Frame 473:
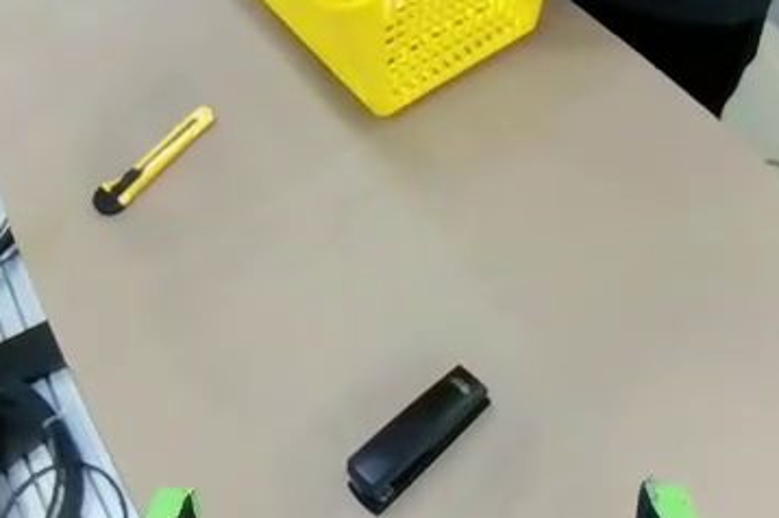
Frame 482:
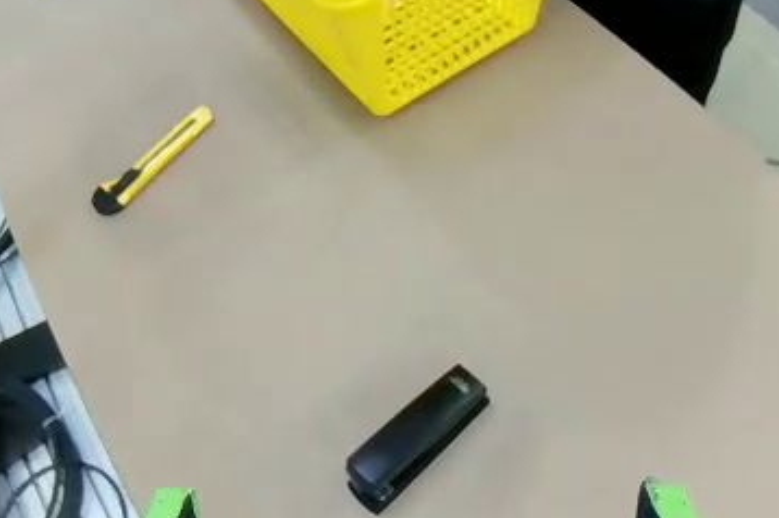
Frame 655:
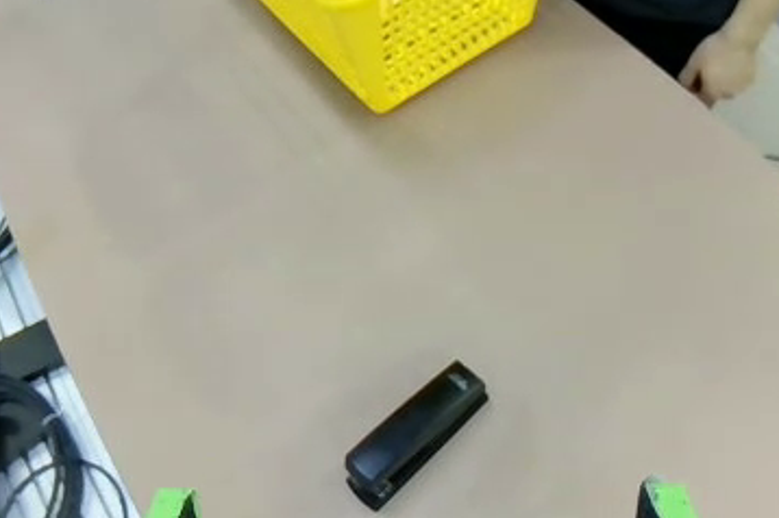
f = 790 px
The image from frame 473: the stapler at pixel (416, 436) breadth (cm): 4.1
